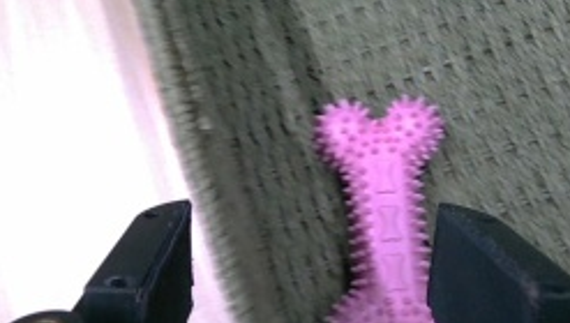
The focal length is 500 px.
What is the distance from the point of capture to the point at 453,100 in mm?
255

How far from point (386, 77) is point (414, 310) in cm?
11.8

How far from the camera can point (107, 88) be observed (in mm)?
279

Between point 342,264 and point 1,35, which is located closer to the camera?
point 342,264

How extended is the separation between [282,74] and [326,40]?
30mm

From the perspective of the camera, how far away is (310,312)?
23.0cm

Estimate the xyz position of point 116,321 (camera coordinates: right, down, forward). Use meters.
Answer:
(-0.024, 0.023, 0.068)

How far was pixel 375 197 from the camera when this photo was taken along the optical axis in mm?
216

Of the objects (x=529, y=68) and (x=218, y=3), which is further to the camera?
(x=218, y=3)

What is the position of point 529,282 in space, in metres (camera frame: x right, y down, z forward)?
(0.035, 0.017, 0.072)

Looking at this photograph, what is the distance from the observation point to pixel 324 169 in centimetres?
24.9

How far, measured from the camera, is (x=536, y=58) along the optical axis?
0.257 meters

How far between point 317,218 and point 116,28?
0.522ft

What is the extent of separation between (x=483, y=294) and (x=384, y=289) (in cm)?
13.1

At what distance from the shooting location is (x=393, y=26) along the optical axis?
0.269m

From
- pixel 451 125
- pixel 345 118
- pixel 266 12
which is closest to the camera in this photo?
pixel 345 118

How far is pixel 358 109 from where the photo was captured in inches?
9.17

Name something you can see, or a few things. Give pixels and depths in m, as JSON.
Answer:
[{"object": "pink spiky bone toy", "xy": [386, 231], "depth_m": 0.212}]
